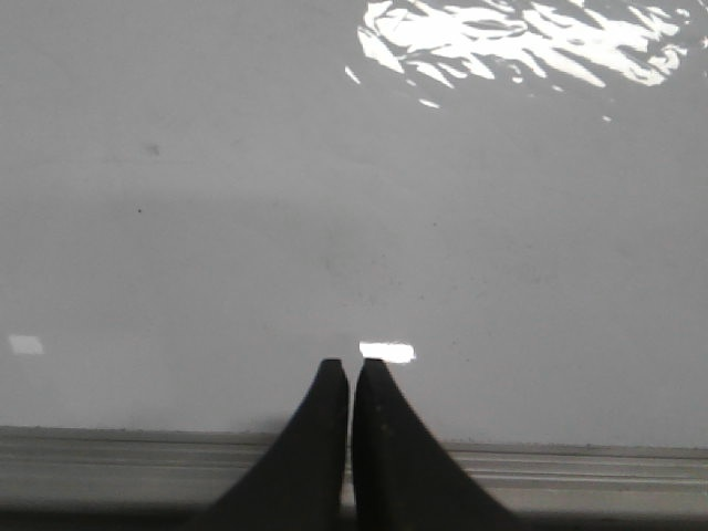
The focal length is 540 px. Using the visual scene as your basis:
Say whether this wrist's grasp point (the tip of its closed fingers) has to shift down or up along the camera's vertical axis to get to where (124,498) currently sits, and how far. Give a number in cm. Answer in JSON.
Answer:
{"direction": "down", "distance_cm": 3.0}

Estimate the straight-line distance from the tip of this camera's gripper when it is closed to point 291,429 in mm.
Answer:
34

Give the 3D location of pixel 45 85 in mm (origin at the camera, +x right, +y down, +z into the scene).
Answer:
(-86, -44, 153)

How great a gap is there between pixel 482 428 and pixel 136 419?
94 millimetres

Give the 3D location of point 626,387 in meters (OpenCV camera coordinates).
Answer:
(0.076, 0.040, 0.154)

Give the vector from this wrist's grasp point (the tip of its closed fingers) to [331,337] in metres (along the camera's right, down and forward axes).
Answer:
(-0.006, -0.007, 0.035)

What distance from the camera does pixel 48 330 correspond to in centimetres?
14.9

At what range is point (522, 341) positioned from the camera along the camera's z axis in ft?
0.503

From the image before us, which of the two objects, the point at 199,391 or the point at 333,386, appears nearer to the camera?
the point at 333,386

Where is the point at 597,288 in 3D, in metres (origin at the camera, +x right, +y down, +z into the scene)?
(0.069, 0.013, 0.156)

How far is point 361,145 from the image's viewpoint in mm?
154

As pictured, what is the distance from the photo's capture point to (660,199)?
16.0cm

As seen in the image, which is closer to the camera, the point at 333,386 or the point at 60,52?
the point at 333,386

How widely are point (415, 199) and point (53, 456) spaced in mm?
116

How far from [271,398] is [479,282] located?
6.6cm

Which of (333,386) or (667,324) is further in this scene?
(667,324)

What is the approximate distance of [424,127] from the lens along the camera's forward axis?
0.157m

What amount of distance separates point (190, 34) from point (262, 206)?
2.11 inches

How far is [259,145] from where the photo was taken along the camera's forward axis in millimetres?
154

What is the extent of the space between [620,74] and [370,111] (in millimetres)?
77

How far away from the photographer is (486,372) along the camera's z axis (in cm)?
15.2

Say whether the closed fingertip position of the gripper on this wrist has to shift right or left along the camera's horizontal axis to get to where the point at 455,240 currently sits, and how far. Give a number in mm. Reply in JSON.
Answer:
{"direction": "right", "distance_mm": 29}

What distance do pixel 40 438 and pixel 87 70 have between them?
10.0 cm

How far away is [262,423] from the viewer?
0.489 ft

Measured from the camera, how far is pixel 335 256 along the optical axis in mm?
153
